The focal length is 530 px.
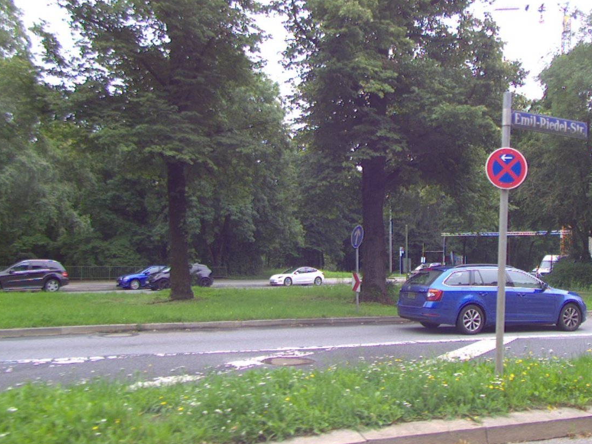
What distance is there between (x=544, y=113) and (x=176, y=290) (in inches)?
575

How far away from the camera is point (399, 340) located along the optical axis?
947cm

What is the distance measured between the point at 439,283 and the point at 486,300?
44.3 inches

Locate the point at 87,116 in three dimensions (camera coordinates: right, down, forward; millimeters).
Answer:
(-6250, -3016, 16519)

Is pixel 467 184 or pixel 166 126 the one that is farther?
pixel 467 184

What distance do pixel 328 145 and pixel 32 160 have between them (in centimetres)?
2283

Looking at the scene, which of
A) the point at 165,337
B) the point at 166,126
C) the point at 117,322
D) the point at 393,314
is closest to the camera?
the point at 165,337

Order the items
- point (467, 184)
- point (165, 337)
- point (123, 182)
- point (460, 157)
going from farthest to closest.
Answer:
point (123, 182) → point (467, 184) → point (460, 157) → point (165, 337)

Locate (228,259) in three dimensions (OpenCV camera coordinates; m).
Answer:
(-5.93, 3.25, 47.63)

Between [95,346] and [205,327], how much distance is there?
11.5ft

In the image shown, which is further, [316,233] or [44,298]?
[316,233]

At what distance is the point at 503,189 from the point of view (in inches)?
217

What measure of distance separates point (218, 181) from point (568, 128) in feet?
51.6

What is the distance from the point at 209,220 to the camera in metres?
46.8

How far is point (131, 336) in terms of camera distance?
33.3 ft

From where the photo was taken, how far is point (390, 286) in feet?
37.2

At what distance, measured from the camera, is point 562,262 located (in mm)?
30245

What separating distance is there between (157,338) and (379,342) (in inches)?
159

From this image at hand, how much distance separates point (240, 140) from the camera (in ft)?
54.8

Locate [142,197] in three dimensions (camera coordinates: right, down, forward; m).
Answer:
(-12.20, -1.83, 43.35)

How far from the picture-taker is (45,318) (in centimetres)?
1184

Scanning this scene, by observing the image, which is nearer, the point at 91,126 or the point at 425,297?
the point at 425,297

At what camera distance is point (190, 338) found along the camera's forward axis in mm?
9830
